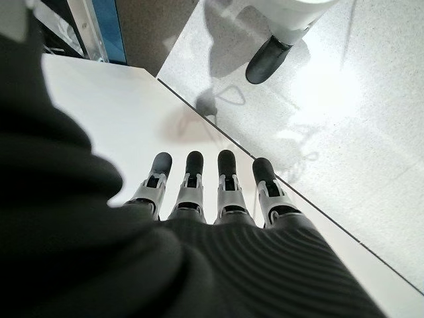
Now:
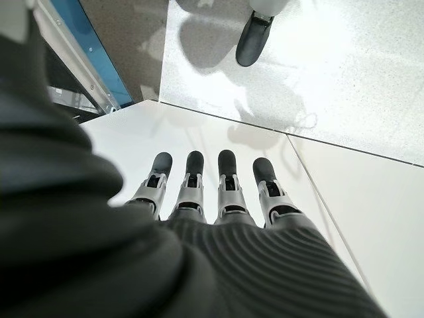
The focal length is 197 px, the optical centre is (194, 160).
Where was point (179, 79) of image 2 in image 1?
[185, 66]
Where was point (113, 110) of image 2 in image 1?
[101, 61]
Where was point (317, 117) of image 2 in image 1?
[295, 162]
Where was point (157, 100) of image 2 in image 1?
[155, 75]
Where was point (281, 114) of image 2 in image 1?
[264, 144]
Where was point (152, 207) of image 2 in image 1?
on the gripper
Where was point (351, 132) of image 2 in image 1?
[318, 189]
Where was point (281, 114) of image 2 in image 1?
[264, 143]
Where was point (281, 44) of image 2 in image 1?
[292, 78]
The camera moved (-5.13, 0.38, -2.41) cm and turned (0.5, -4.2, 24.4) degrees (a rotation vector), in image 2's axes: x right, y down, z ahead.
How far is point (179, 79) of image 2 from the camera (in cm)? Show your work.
In image 1: (185, 66)
Lens distortion: small
With the camera's turn undone = (185, 66) rotated by (-0.5, 4.2, -24.4) degrees = (162, 78)
Parallax in x = 162 − 179 = -17 px
Pixels from centre = 162 − 194 = -32 px
Depth = (focal length × move right − pixels from centre × move ahead) ÷ parallax = (197 × (-5.13) − (-32) × (-2.41)) ÷ (-17) = (-1010.61 − 77.12) ÷ (-17) = -1087.73 ÷ (-17) = 64.0 cm
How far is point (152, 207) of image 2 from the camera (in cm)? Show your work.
In image 1: it moves with the camera, so can't triangulate
Estimated depth ≈ 9.0 cm
